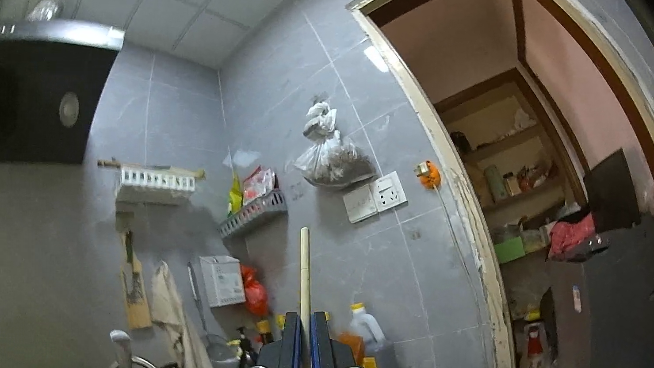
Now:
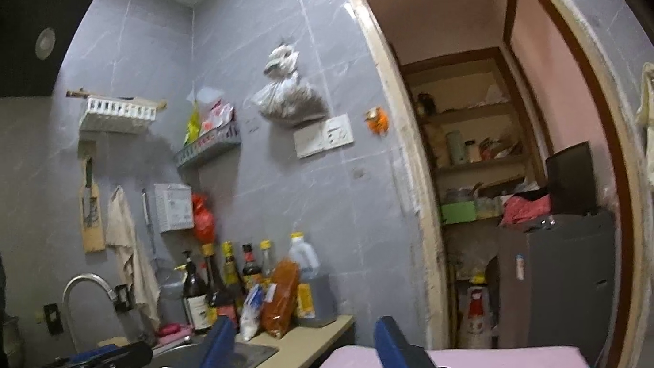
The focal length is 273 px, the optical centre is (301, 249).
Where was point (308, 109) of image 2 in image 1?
[355, 170]
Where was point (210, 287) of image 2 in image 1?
hidden
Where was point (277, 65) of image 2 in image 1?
[317, 125]
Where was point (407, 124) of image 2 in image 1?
[459, 175]
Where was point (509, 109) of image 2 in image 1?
[538, 131]
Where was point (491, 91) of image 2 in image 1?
[518, 117]
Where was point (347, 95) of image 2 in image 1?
[393, 150]
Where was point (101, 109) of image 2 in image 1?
[137, 181]
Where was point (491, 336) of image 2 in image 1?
out of view
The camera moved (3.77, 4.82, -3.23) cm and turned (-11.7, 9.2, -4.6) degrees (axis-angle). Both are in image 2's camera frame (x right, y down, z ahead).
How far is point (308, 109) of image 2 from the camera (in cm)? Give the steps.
Match in image 1: (355, 170)
Lens distortion: too large to triangulate
Estimated depth ≈ 66.7 cm
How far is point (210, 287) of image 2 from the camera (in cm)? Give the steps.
Match in image 1: hidden, so can't triangulate
Estimated depth ≈ 74.1 cm
